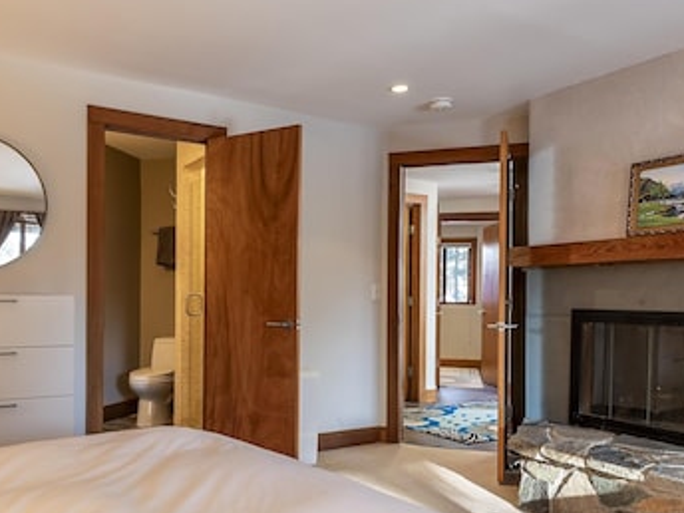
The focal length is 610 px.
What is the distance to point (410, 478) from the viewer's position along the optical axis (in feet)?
11.5

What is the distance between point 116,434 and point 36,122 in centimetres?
213

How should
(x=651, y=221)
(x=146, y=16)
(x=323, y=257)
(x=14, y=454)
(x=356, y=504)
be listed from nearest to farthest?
(x=356, y=504) → (x=14, y=454) → (x=146, y=16) → (x=651, y=221) → (x=323, y=257)

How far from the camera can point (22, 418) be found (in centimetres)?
261

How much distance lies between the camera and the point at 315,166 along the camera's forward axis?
4191mm

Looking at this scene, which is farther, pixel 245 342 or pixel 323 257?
pixel 323 257

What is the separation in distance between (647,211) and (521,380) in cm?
117

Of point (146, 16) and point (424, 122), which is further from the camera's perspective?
point (424, 122)

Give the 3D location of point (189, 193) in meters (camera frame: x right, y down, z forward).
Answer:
(-1.13, -0.46, 4.46)

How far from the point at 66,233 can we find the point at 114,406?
7.26 ft

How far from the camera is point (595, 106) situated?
3.51 m

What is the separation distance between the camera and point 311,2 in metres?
2.56

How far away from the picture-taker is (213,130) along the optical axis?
3.72 meters

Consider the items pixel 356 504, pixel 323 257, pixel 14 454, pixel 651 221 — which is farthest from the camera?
pixel 323 257

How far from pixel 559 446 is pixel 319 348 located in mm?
1693

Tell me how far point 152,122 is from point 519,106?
7.37 ft

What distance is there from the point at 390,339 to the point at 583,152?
5.64 ft

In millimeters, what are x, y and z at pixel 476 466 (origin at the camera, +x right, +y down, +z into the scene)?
(832, 1329, 3874)

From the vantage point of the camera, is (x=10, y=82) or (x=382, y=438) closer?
(x=10, y=82)

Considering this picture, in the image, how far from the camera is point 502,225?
11.2 feet

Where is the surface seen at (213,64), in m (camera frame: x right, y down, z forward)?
(-0.67, -0.98, 3.19)

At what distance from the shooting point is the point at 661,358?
317 centimetres

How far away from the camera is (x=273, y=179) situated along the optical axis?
136 inches
